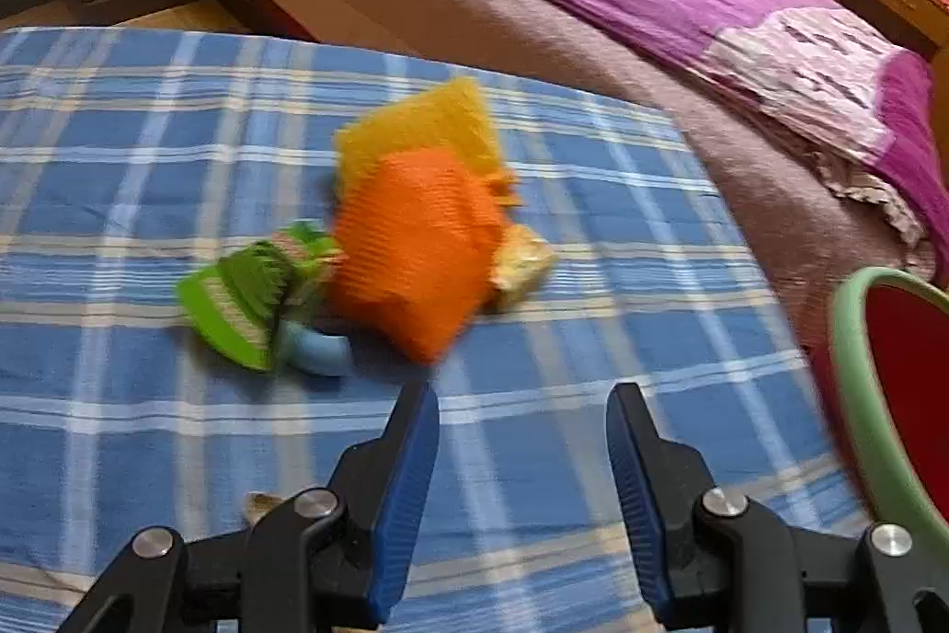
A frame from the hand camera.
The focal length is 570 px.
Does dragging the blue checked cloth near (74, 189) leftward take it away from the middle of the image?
yes
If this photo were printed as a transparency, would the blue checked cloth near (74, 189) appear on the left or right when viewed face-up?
left
